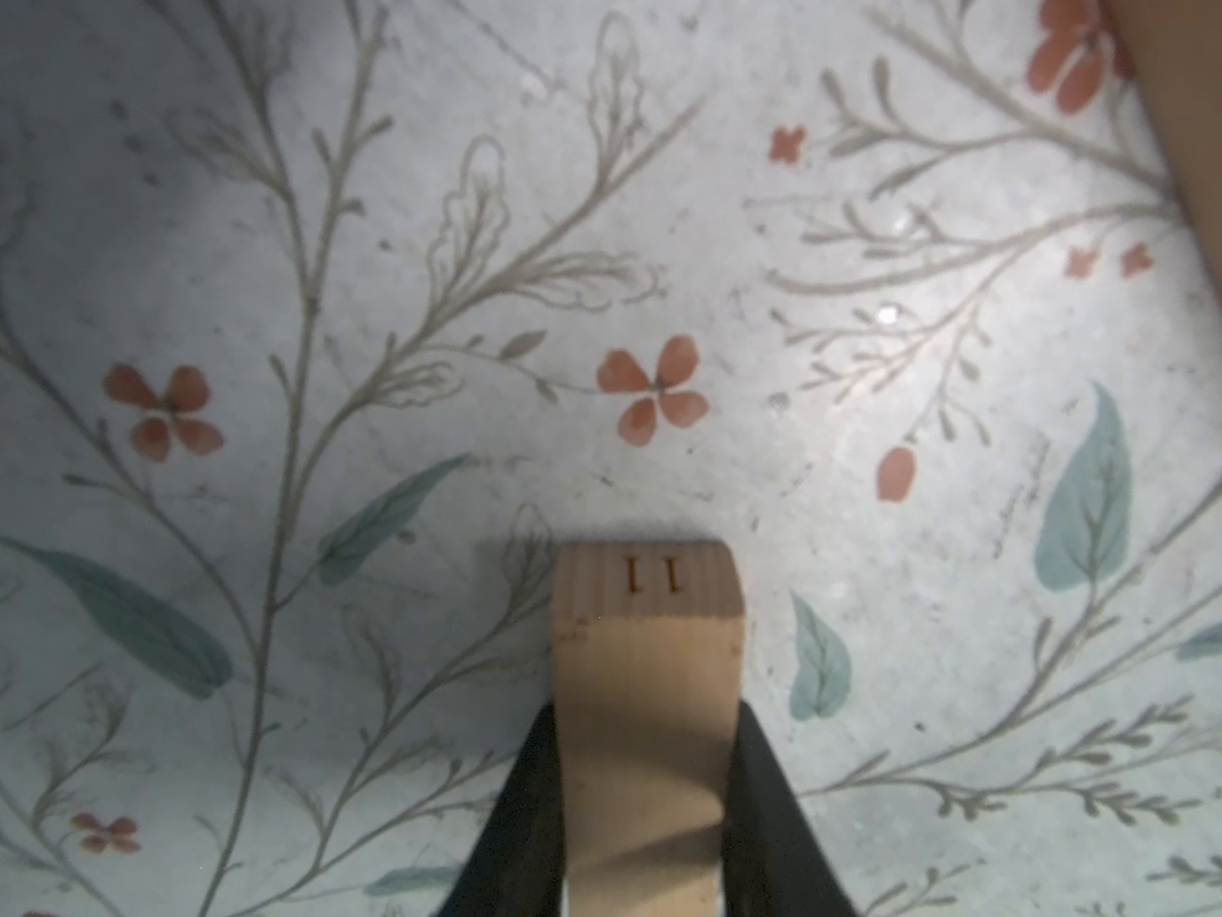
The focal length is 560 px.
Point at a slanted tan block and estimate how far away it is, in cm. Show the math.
Pixel: (648, 608)
Opposite edges: (557, 729), (735, 729)
Size in the image = 735 − 557 = 178 px
Physical size ≈ 2.4 cm
Depth = focal length × physical size ÷ size in the image = 560 × 2.4 ÷ 178 = 7.6 cm
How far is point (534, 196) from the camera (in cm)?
6.2
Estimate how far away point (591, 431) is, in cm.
7.3
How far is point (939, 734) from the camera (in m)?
0.097
